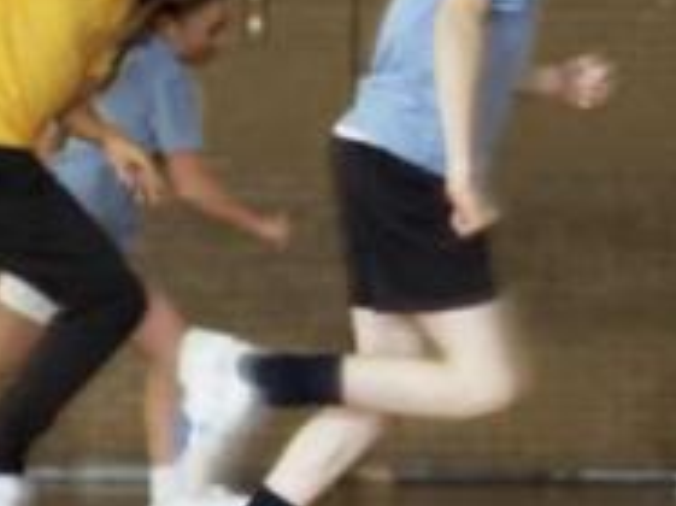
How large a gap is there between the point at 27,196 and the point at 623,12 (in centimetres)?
500

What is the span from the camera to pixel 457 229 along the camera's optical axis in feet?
15.0

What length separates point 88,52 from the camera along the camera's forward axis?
6.15 metres

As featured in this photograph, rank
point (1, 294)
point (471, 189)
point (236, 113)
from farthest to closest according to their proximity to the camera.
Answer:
point (236, 113) → point (1, 294) → point (471, 189)

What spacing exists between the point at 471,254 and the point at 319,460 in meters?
0.41

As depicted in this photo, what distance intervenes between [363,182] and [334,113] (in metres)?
5.72

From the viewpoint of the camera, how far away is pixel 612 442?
1060cm

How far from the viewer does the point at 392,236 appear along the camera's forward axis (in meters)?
4.79

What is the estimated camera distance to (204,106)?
1050cm

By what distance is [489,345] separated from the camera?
473cm

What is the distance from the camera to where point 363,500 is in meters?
9.41

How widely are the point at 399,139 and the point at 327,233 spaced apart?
577 cm

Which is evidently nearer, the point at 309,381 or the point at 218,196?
the point at 309,381

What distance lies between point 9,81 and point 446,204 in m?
1.45

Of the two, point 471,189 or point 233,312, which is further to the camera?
point 233,312

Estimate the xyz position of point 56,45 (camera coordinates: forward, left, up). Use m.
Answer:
(6.04, 0.57, 0.42)

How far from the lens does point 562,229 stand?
1060 cm

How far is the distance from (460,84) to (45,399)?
73.2 inches

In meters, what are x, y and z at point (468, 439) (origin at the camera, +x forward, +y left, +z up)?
(10.56, -0.46, -0.66)

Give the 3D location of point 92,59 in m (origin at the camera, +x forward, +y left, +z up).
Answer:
(6.19, 0.51, 0.40)

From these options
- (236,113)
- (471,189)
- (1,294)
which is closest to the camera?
(471,189)

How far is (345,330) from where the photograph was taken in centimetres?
1057

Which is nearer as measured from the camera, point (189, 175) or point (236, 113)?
point (189, 175)
